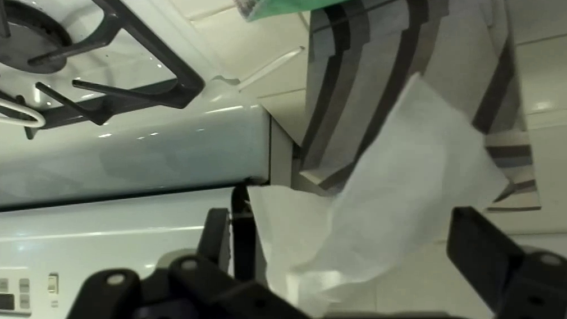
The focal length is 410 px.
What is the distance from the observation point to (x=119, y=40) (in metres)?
0.37

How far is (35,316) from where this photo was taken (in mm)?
444

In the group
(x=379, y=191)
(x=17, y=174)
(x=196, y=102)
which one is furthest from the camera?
(x=17, y=174)

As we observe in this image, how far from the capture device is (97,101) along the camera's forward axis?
0.44 meters

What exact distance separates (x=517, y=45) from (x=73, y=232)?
1.464 ft

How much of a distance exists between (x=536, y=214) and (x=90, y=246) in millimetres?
433

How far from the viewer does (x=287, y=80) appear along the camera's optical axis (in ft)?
1.27

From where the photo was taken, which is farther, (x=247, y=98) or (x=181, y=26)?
(x=247, y=98)

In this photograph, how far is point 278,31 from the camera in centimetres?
32.7

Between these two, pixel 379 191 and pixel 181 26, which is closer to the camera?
pixel 379 191

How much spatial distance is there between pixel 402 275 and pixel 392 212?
0.28 m

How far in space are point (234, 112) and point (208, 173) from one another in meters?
0.08

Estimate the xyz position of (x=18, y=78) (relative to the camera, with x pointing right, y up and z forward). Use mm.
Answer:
(-268, 82, 408)

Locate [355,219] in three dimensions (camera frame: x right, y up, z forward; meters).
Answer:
(0.028, -0.024, 0.165)

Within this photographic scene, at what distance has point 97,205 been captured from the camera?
16.92 inches

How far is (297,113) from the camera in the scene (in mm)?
443

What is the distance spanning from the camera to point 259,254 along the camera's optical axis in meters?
0.40

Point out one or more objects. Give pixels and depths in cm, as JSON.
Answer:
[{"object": "white tissue", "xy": [407, 172], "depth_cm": 16.5}]
